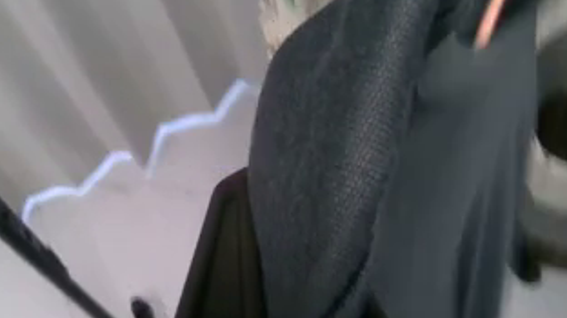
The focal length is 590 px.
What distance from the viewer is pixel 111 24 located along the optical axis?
1320 millimetres

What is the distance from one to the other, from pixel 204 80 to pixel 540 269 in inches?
34.86

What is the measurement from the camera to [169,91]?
1512mm

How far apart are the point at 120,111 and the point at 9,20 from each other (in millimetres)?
349

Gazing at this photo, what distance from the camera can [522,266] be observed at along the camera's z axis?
45.92 inches

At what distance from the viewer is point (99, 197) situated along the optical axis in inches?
59.12

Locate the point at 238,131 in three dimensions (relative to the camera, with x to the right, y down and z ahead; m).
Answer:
(-0.121, -0.069, 1.550)

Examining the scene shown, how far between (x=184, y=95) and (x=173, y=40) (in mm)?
171

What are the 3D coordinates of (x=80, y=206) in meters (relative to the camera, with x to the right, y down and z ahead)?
(-0.534, 0.124, 1.495)

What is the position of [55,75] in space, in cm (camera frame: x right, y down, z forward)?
(-52.9, -19.4, 132.8)

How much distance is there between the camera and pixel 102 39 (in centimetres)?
132.5

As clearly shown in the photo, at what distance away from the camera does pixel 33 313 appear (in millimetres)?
1319

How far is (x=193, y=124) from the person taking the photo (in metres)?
1.595

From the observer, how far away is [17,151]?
140.2 centimetres

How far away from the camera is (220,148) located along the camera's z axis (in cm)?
153.1
